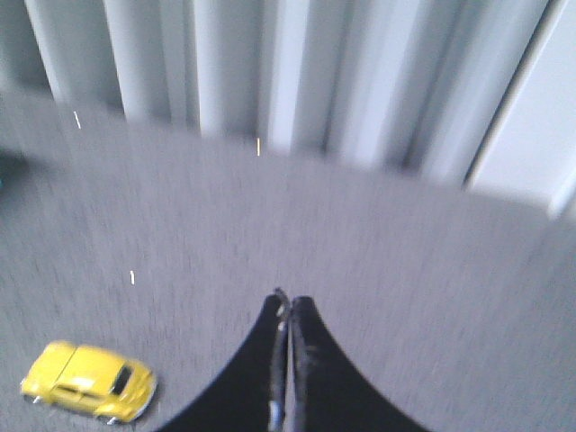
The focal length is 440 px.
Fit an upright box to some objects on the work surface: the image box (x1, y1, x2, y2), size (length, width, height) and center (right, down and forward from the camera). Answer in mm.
- yellow toy car: [21, 341, 157, 425]; [108, 47, 25]; [-170, 141, 386] mm

